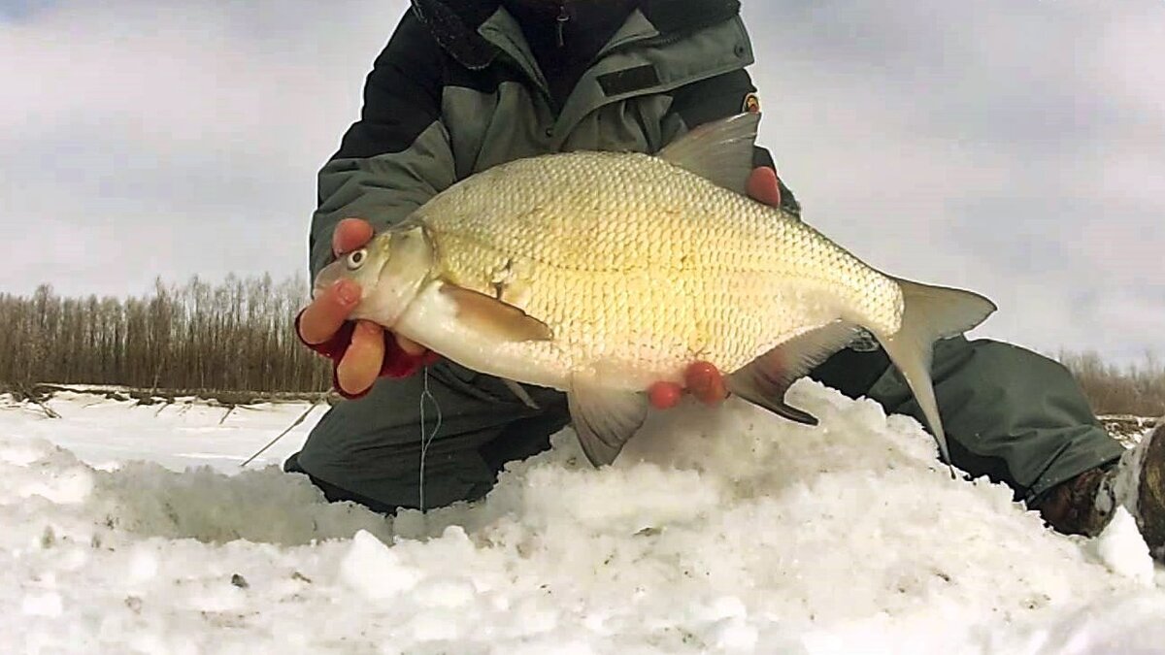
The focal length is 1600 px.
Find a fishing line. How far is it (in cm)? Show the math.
Pixel: (425, 433)
Edges: (421, 511), (427, 367)
Size in pixels = √((427 − 421)² + (511 − 367)²) = 144 px
Actual size ≈ 12.1 cm
Distance from the camera = focal length × actual size / size in pixels = 1600 × 12.1 / 144 = 134.4 cm
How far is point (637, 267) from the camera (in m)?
0.992
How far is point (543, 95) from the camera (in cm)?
131.5
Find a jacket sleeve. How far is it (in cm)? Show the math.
Pixel: (388, 144)
Edges: (314, 277), (432, 39)
Size in pixels = √((432 − 314)² + (277 − 39)²) = 266 px
Actual size ≈ 22.0 cm
Distance from the camera = focal length × actual size / size in pixels = 1600 × 22.0 / 266 = 132.3 cm
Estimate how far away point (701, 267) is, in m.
1.003
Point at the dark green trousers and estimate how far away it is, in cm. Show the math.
Pixel: (495, 425)
Edges: (285, 467), (1089, 408)
Size in pixels = √((1089 − 285)² + (467 − 408)²) = 806 px
Actual size ≈ 65.5 cm
Distance from the camera = focal length × actual size / size in pixels = 1600 × 65.5 / 806 = 130.0 cm
